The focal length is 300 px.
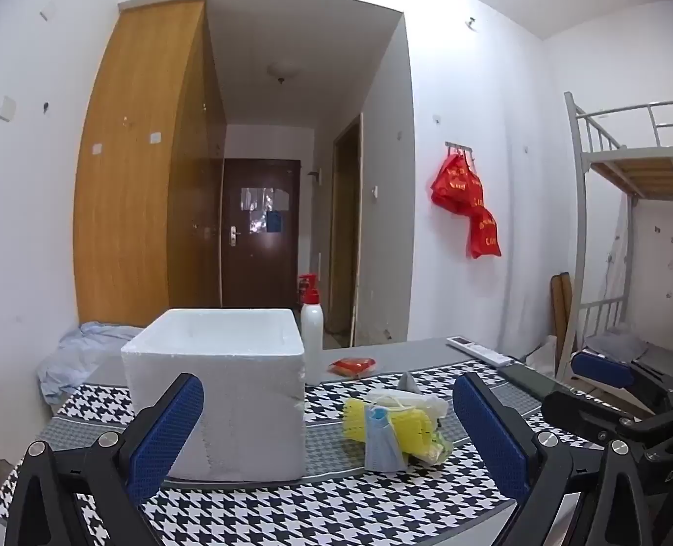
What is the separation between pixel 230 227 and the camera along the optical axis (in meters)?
3.770

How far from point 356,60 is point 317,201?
1915 millimetres

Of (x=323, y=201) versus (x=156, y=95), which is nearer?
(x=156, y=95)

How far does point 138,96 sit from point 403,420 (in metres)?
1.811

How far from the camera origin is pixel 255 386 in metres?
0.253

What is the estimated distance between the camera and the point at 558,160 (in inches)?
74.07

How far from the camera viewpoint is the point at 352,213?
300.3 centimetres

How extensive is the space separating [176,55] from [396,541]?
6.564ft

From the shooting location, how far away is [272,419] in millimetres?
261

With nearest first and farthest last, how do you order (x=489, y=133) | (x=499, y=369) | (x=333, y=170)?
(x=499, y=369), (x=489, y=133), (x=333, y=170)

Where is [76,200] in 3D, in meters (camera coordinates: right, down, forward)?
(-1.382, -0.410, 1.130)

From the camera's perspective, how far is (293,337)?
30.3 cm

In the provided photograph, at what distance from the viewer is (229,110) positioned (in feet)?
10.420

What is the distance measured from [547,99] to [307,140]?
10.135 feet

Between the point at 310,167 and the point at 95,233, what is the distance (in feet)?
10.416

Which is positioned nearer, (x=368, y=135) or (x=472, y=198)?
(x=472, y=198)

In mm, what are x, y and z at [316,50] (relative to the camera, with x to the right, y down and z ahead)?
(-147, -1821, 1964)

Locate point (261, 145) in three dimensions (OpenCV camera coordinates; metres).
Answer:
(-1.007, -1.745, 3.770)

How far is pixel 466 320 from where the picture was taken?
172.8cm

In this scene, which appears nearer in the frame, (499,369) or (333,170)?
(499,369)

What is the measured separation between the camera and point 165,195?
1.293 meters

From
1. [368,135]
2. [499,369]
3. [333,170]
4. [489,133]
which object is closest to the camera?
[499,369]

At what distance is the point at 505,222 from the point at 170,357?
6.591 feet
